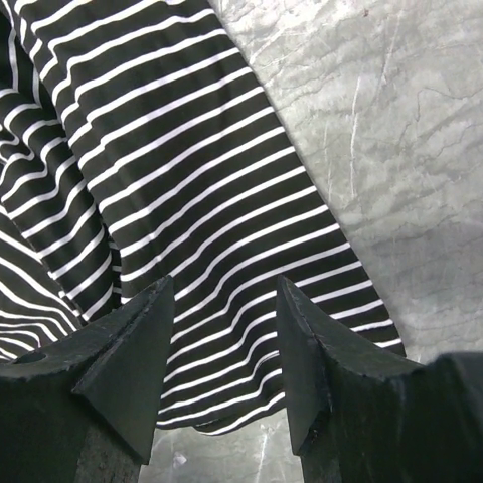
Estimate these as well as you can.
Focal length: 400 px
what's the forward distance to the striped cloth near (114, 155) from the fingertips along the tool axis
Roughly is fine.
6 cm in the pointing direction.

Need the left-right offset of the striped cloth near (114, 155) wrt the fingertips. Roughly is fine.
Probably 5 cm to the left.

